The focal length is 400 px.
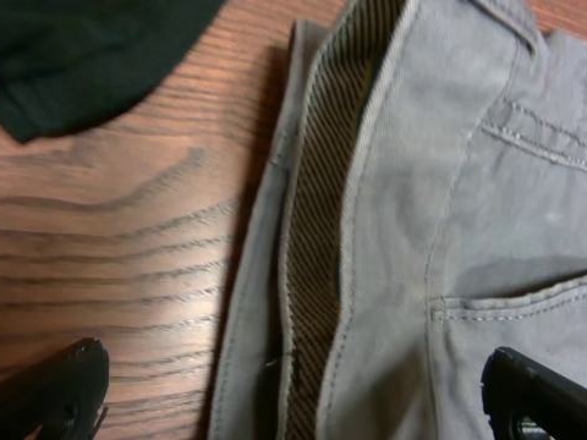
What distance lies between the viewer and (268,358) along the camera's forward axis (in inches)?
5.11

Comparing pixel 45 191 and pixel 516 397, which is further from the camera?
pixel 45 191

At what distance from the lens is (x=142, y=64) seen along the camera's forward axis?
127mm

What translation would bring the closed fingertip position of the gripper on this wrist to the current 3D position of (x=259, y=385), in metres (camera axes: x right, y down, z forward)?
(-0.011, 0.020, 0.033)

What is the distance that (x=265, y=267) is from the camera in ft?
0.438

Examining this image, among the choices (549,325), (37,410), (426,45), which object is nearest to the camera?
(37,410)

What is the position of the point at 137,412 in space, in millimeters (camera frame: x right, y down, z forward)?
(-46, 57, 117)

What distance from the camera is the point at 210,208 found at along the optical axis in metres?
0.135

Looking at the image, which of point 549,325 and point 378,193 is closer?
point 378,193

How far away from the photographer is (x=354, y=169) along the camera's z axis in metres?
0.093

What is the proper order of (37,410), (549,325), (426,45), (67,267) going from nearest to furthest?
(37,410), (426,45), (67,267), (549,325)

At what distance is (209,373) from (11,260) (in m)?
0.066

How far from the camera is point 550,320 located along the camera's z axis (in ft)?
0.568

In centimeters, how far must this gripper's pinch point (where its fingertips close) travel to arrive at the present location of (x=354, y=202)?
4.1

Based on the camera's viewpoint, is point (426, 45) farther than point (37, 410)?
Yes

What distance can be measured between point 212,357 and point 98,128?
3.21 inches

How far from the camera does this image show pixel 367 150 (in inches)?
3.71

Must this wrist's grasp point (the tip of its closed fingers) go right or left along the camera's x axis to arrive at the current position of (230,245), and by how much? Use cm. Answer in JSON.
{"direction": "left", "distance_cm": 2.2}

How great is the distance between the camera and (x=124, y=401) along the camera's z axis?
11.6cm

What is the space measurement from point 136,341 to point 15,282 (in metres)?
0.037

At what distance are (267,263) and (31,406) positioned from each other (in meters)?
0.076

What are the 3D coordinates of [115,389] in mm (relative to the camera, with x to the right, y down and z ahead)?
(-52, 50, 116)

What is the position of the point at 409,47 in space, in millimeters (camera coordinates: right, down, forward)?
(27, -40, 91)

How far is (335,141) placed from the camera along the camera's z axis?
4.20 inches

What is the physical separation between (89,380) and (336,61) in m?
0.098

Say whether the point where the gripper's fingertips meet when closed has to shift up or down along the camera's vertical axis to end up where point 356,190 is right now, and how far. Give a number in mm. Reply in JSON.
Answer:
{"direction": "up", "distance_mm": 41}

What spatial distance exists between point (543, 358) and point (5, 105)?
219 mm
